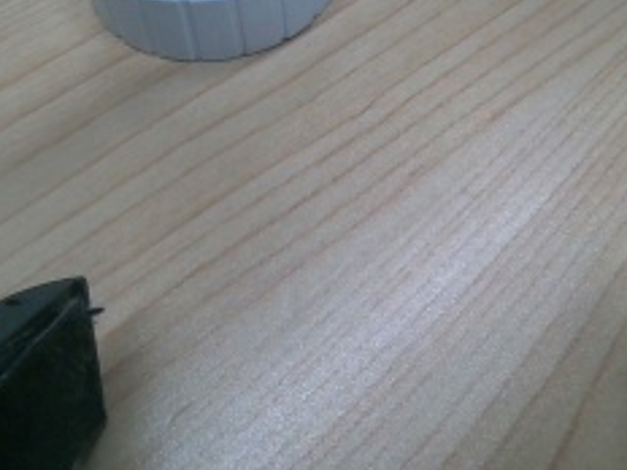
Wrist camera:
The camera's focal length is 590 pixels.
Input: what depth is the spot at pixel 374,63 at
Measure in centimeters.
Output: 12.9 centimeters.
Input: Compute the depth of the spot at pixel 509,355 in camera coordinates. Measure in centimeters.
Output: 9.6 centimeters.
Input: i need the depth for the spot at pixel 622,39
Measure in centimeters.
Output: 13.2 centimeters.
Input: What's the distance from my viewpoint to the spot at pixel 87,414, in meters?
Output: 0.083 meters.
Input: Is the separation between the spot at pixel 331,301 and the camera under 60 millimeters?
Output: No.
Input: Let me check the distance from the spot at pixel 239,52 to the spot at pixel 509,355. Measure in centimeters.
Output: 8.4 centimeters.
